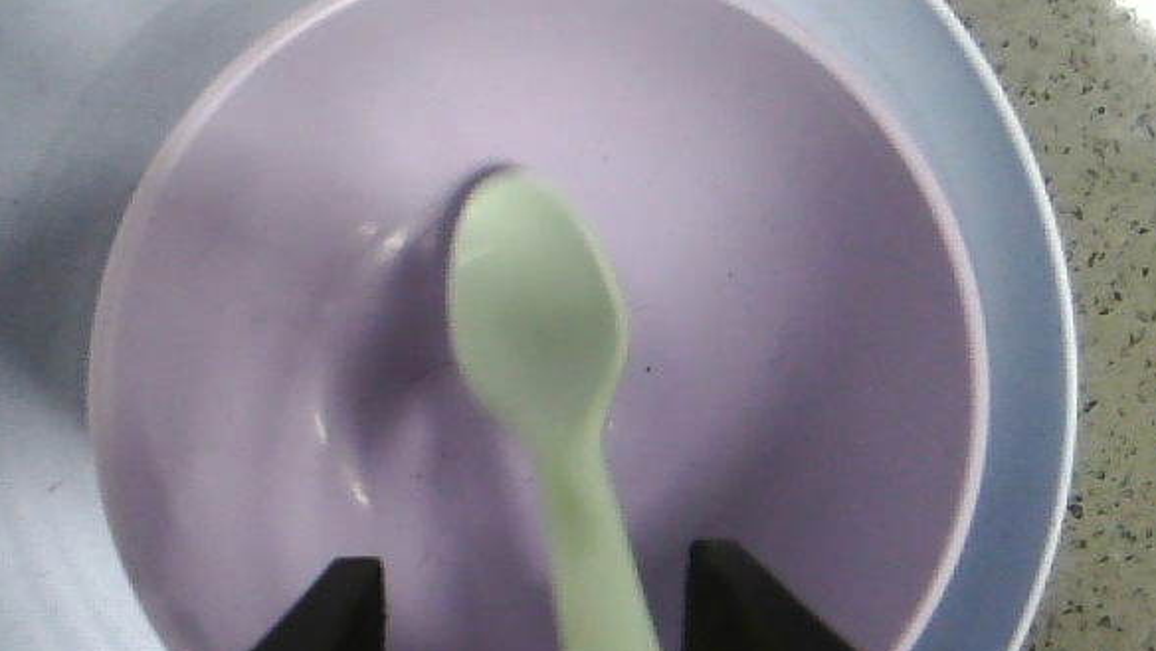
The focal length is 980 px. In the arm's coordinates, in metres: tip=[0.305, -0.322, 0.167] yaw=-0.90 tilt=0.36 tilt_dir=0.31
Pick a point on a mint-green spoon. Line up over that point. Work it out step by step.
Mint-green spoon: pixel (537, 311)
Where the gripper would land: (476, 507)
Error right in the image ≈ 0.011 m
Error up in the image ≈ 0.038 m
Image right, in the arm's axes = (cos(yaw), sin(yaw)) = (cos(-0.90), sin(-0.90)) = (0.622, -0.783)
Image up, in the arm's axes = (-sin(yaw), cos(yaw)) = (0.783, 0.622)
Move = error right × image right + error up × image up = 0.011 × (0.622, -0.783) + 0.038 × (0.783, 0.622) = (0.037, 0.015) m
Goal = tip + move = (0.305, -0.322) + (0.037, 0.015) = (0.342, -0.307) m
Distance to move = √(0.037² + 0.015²) = 0.040 m
Lined up already (within 0.02 m)? 0.040 ≥ 0.02, so no
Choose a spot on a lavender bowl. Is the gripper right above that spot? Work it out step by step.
Lavender bowl: pixel (286, 420)
Where the gripper would land: (476, 507)
Error right in the image ≈ -0.035 m
Error up in the image ≈ 0.017 m
Image right, in the arm's axes = (cos(yaw), sin(yaw)) = (cos(-0.90), sin(-0.90)) = (0.622, -0.783)
Image up, in the arm's axes = (-sin(yaw), cos(yaw)) = (0.783, 0.622)
Move = error right × image right + error up × image up = -0.035 × (0.622, -0.783) + 0.017 × (0.783, 0.622) = (-0.008, 0.038) m
Goal = tip + move = (0.305, -0.322) + (-0.008, 0.038) = (0.297, -0.284) m
Distance to move = √((-0.008)² + 0.038²) = 0.039 m
Lined up (within 0.02 m)? 0.039 ≥ 0.02, so no
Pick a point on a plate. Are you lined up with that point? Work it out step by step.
Plate: pixel (58, 78)
Where the gripper would land: (476, 507)
Error right in the image ≈ -0.072 m
Error up in the image ≈ 0.076 m
Image right, in the arm's axes = (cos(yaw), sin(yaw)) = (cos(-0.90), sin(-0.90)) = (0.622, -0.783)
Image up, in the arm's axes = (-sin(yaw), cos(yaw)) = (0.783, 0.622)
Move = error right × image right + error up × image up = -0.072 × (0.622, -0.783) + 0.076 × (0.783, 0.622) = (0.015, 0.104) m
Goal = tip + move = (0.305, -0.322) + (0.015, 0.104) = (0.320, -0.218) m
Distance to move = √(0.015² + 0.104²) = 0.105 m
Lined up (within 0.02 m)? 0.105 ≥ 0.02, so no
